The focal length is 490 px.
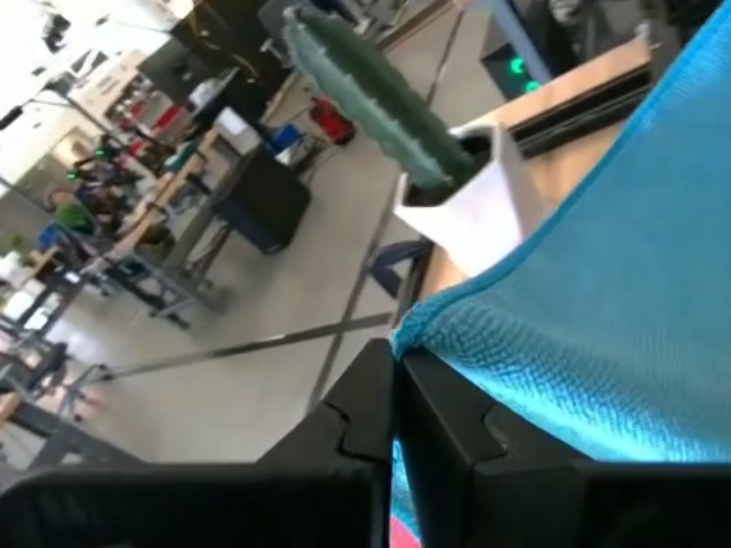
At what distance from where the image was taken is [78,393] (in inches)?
165.21

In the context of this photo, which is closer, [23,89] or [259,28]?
[23,89]

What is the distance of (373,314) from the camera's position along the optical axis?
2441 millimetres

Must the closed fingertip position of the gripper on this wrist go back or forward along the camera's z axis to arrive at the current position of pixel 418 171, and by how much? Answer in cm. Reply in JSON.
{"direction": "forward", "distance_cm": 40.9}

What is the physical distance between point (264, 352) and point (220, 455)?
2.113ft

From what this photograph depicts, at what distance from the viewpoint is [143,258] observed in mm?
3471

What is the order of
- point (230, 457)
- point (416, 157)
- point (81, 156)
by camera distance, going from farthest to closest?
1. point (81, 156)
2. point (230, 457)
3. point (416, 157)

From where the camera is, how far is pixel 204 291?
13.424 feet

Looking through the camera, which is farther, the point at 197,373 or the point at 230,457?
the point at 197,373

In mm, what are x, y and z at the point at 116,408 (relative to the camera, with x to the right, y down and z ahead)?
(-1947, 1054, 3785)

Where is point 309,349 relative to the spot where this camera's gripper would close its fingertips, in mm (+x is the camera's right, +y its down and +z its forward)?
(-304, 381, 2512)

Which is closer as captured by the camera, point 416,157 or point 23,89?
point 416,157

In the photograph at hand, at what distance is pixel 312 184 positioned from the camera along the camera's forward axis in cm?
429.5

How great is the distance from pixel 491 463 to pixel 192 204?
418.3cm

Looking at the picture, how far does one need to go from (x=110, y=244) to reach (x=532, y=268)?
3.832m

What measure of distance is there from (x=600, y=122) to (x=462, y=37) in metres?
3.500

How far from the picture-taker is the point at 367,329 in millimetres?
2399

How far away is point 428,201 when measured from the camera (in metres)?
0.547

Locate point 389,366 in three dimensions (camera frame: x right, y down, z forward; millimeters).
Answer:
(4, 17, 90)

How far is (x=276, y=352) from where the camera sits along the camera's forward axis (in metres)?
2.841

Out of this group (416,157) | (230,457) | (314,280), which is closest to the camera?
(416,157)

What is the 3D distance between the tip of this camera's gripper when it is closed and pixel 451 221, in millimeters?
422

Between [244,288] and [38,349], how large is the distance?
1.922 meters

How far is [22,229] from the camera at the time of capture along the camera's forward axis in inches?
180.17

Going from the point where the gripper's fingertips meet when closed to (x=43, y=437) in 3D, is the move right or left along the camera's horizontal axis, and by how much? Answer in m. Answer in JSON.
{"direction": "left", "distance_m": 1.694}

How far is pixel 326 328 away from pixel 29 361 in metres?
2.952

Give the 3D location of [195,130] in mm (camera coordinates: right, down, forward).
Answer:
(-1519, -1287, 4378)
